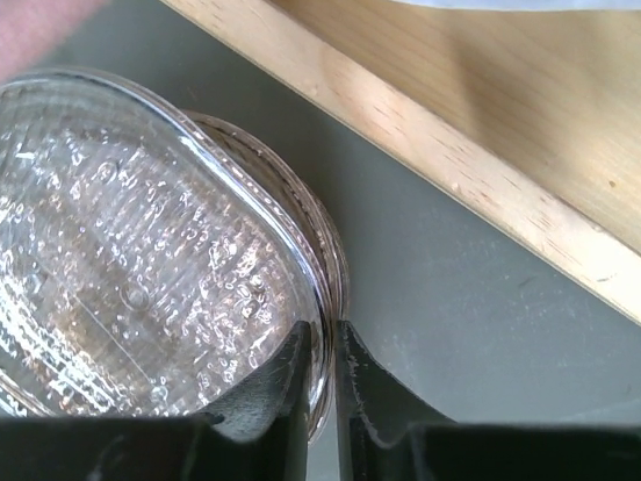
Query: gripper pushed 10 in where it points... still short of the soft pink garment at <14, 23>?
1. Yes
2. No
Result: 2
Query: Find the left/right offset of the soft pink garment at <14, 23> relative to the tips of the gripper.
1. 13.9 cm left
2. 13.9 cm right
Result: 1
